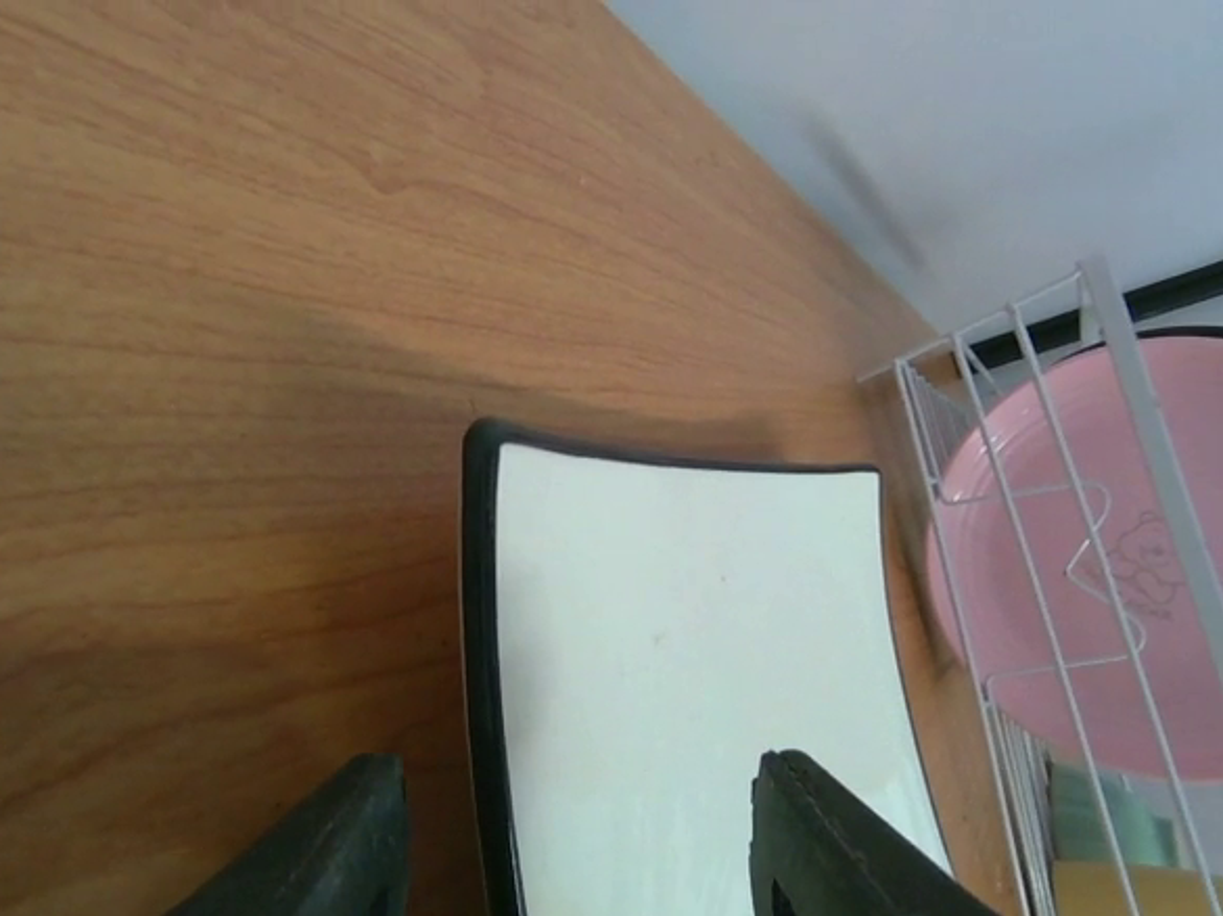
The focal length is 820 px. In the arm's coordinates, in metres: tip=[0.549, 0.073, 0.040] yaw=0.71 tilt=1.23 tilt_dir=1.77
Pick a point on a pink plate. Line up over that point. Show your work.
Pink plate: pixel (1194, 371)
Spot straight below the gripper: (414, 826)
Gap right in the image ≈ 0.317 m
Gap up in the image ≈ 0.220 m
Image right, in the arm's axes = (cos(yaw), sin(yaw)) = (cos(0.71), sin(0.71)) = (0.758, 0.652)
Image up, in the arm's axes = (-sin(yaw), cos(yaw)) = (-0.652, 0.758)
Move = gap right × image right + gap up × image up = 0.317 × (0.758, 0.652) + 0.220 × (-0.652, 0.758) = (0.097, 0.373) m
Goal = tip + move = (0.549, 0.073) + (0.097, 0.373) = (0.646, 0.446) m
Distance to move = √(0.097² + 0.373²) = 0.385 m
Lined up before the move (within 0.02 m)? 0.385 ≥ 0.02, so no
